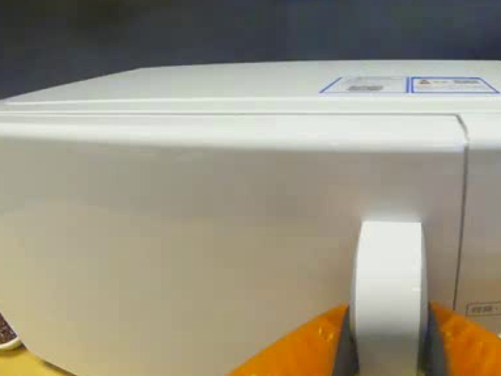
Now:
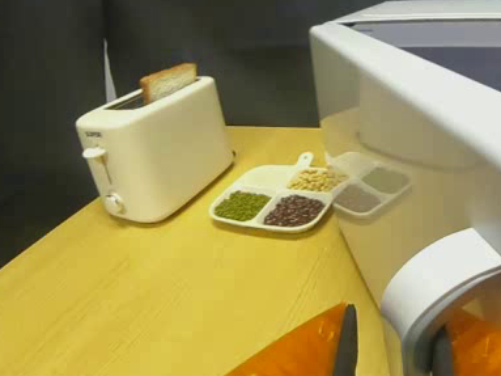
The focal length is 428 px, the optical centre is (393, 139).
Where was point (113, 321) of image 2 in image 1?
out of view
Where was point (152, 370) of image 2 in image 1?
out of view
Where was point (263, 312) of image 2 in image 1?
out of view
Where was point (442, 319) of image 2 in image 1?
on the gripper
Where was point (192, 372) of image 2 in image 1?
out of view
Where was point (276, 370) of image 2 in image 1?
on the gripper
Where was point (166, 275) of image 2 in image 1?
out of view
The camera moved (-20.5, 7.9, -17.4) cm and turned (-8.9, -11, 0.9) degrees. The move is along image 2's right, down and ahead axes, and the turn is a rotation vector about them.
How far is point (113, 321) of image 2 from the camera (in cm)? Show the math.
In image 1: out of view, so can't triangulate
Depth by eye ≈ 32.4 cm
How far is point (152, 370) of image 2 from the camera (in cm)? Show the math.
In image 1: out of view, so can't triangulate
Depth by eye ≈ 27.1 cm
